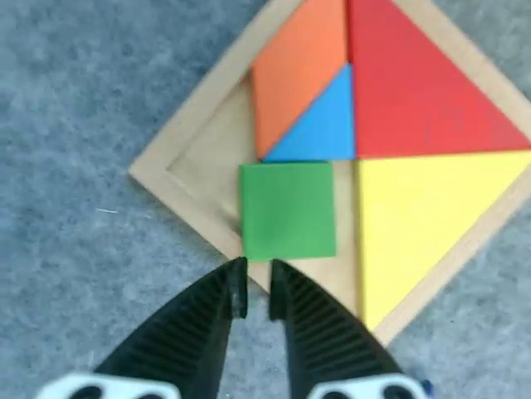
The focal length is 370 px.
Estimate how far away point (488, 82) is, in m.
0.138
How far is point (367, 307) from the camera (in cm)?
14.9
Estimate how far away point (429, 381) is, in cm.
16.2
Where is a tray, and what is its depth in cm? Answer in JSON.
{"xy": [152, 178], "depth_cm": 14.1}
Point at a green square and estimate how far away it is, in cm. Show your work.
Location: (287, 210)
Endpoints: (286, 163), (289, 258)
Apparent size = sqrt((289 - 286)^2 + (258 - 163)^2) = 95 px
True size ≈ 3.7 cm
Depth = focal length * true size / apparent size = 370 * 3.7 / 95 = 14.4 cm
